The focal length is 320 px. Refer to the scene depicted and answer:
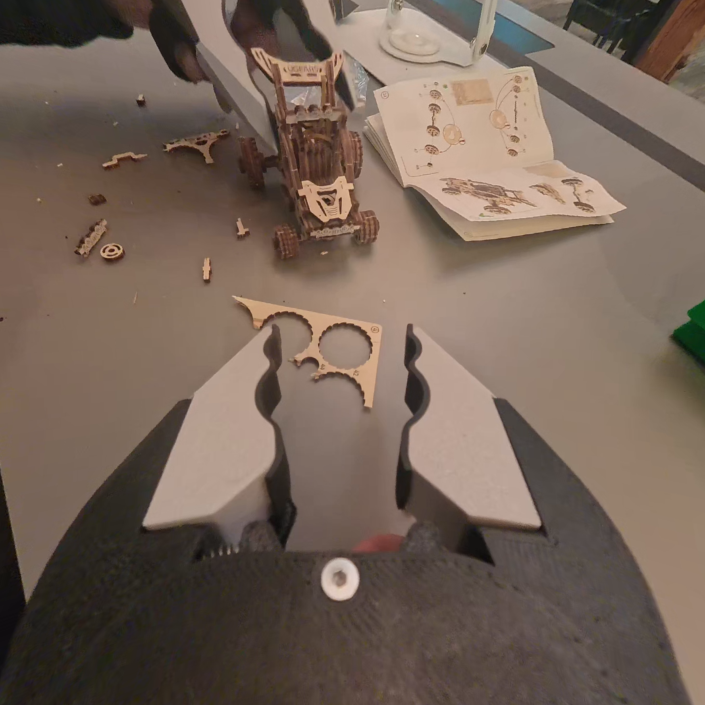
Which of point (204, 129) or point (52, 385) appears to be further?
point (204, 129)

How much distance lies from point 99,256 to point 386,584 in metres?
0.251

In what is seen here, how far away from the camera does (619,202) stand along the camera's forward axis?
0.299 m

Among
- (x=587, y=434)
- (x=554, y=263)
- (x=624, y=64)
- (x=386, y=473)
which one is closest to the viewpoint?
(x=386, y=473)

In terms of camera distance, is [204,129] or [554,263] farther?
[204,129]

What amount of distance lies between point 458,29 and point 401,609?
646mm

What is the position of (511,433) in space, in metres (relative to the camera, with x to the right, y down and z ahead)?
(0.040, 0.021, 0.081)

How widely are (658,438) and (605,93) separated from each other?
0.444 meters

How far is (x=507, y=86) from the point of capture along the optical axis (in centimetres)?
30.4

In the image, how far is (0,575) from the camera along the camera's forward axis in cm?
12.5

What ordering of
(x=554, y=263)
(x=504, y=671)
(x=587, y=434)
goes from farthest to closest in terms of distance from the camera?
(x=554, y=263) > (x=587, y=434) > (x=504, y=671)

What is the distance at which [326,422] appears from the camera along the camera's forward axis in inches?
6.70

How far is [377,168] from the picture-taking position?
28.4cm

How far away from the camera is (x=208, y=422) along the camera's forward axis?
81mm

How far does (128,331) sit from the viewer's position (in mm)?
182

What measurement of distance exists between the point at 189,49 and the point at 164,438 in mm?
254

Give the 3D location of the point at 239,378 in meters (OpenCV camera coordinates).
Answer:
(-0.035, 0.008, 0.096)

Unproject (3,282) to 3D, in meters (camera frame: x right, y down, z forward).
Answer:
(-0.210, -0.042, 0.187)

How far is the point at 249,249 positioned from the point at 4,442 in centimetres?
16.6

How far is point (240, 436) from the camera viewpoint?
0.254ft

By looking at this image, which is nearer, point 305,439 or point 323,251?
point 305,439

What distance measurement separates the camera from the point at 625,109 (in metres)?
0.390

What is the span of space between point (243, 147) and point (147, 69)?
212 millimetres
